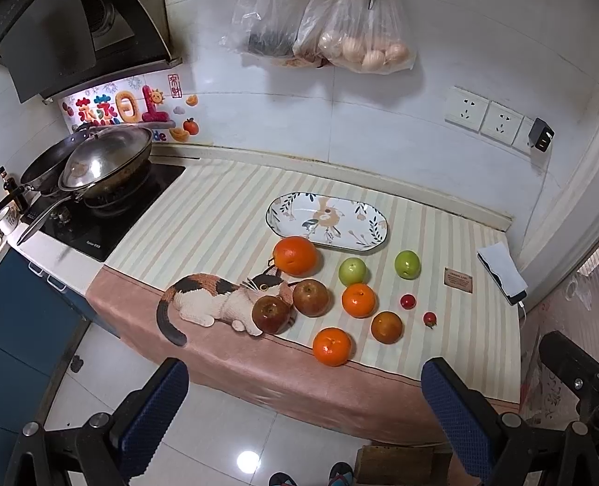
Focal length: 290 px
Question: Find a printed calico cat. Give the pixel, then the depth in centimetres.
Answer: <208, 298>, 53.3 cm

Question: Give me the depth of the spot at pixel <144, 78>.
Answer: ~69.4 cm

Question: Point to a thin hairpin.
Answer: not visible

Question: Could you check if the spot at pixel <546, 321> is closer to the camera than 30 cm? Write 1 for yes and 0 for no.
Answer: 0

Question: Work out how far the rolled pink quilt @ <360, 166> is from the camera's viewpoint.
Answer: rolled pink quilt not visible

